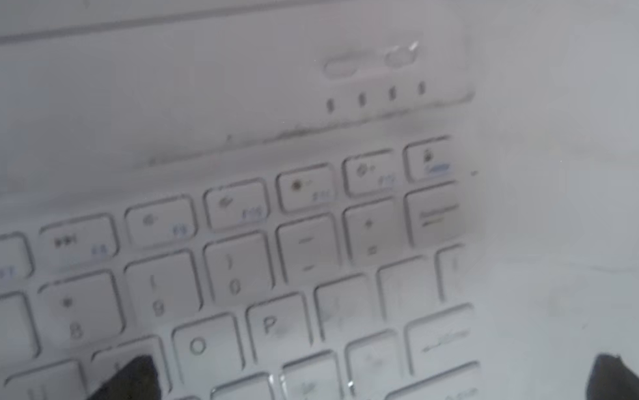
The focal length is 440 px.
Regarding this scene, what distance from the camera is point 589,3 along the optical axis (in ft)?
0.375

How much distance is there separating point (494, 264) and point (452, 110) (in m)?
0.046

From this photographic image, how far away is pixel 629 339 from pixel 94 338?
0.161m

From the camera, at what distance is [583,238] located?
0.132 meters

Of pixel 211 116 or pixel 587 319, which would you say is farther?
pixel 587 319

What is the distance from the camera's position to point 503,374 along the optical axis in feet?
0.455

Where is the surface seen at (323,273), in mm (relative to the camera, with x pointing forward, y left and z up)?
(121, -2, -17)

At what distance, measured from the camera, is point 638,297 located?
5.55 inches

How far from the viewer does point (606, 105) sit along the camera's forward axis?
0.403 feet

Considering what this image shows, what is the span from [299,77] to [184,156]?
1.28 inches

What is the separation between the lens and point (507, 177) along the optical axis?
4.86 inches

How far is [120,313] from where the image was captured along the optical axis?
0.115m

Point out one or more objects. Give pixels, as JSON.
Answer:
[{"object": "white-keyed keypad", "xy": [163, 363]}]

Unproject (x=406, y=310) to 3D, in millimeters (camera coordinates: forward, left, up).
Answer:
(128, -26, -29)

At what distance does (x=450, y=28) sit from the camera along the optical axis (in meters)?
0.110

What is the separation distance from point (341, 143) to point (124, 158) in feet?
0.166

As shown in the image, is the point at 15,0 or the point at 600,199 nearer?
the point at 15,0
